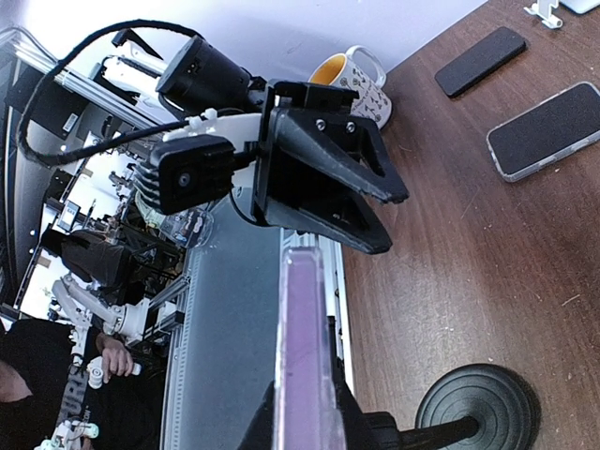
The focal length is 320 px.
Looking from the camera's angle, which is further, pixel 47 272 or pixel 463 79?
pixel 47 272

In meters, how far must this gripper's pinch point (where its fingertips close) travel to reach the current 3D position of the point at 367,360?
0.265

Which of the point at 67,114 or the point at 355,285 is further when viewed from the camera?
the point at 67,114

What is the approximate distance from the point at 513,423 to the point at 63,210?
3945 millimetres

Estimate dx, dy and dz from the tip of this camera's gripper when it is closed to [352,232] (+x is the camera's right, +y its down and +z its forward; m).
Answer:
(0.023, -0.050, 0.071)

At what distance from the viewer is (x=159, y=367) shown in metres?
0.866

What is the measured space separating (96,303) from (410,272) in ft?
3.186

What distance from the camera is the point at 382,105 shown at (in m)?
0.465

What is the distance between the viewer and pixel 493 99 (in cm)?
33.9

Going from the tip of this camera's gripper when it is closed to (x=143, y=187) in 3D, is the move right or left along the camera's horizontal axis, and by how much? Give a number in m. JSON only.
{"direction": "left", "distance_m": 0.084}

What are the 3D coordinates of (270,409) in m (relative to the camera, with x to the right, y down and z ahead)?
(-0.009, 0.046, 0.070)

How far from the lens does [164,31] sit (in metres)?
0.507

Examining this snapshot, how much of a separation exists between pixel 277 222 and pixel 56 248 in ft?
9.962

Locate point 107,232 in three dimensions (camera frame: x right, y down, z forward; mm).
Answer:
(-2081, 91, 2917)

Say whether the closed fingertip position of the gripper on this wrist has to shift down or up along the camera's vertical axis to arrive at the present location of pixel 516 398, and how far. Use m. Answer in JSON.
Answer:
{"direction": "down", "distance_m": 0.088}

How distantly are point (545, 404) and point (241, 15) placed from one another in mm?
699

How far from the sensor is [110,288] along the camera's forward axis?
2455 mm

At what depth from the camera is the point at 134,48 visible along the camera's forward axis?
1.089ft

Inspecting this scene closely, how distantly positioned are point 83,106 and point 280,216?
0.825 metres

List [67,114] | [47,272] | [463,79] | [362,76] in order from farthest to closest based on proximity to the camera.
[47,272] → [67,114] → [362,76] → [463,79]

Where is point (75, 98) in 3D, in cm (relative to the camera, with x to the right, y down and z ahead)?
(-61.7, -33.4, 65.7)

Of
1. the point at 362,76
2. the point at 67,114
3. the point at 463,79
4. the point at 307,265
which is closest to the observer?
the point at 307,265

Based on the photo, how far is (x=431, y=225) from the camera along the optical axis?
345 millimetres

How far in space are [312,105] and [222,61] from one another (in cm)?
8.3

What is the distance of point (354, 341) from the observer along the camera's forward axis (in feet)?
1.164

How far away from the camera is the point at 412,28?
1.672 feet

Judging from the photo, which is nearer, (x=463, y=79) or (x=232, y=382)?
(x=463, y=79)
